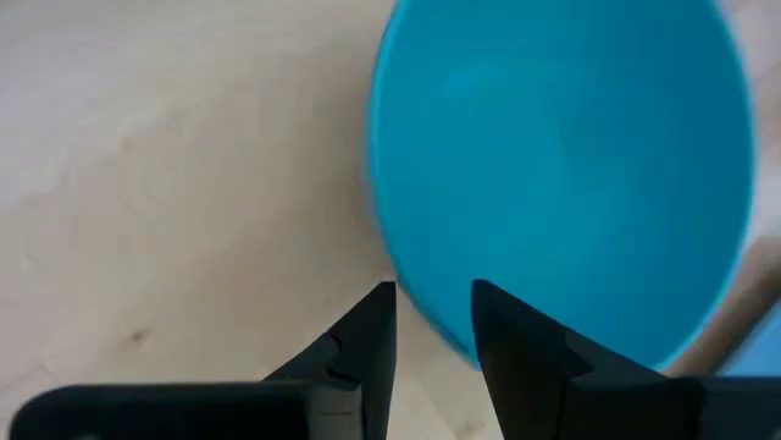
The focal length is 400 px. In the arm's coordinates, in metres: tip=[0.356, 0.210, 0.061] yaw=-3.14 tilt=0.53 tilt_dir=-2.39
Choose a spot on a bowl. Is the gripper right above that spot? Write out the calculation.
Bowl: at (574, 159)
Where the gripper would land: (360, 270)
Error right in the image ≈ 0.096 m
Error up in the image ≈ 0.049 m
Image right, in the arm's axes = (cos(yaw), sin(yaw)) = (cos(-3.14), sin(-3.14)) = (-1.000, -0.002)
Image up, in the arm's axes = (-sin(yaw), cos(yaw)) = (0.002, -1.000)
Move = error right × image right + error up × image up = 0.096 × (-1.000, -0.002) + 0.049 × (0.002, -1.000) = (-0.096, -0.049) m
Goal = tip + move = (0.356, 0.210) + (-0.096, -0.049) = (0.260, 0.161) m
Length of the move = √((-0.096)² + (-0.049)²) = 0.108 m
Lined up (within 0.02 m)? 0.108 ≥ 0.02, so no
